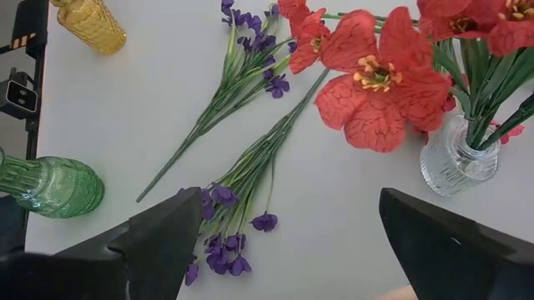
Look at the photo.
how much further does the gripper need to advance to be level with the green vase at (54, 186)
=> around 17.2 centimeters
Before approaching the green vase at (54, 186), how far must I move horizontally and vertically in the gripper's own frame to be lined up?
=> left 25.2 centimeters, down 8.7 centimeters
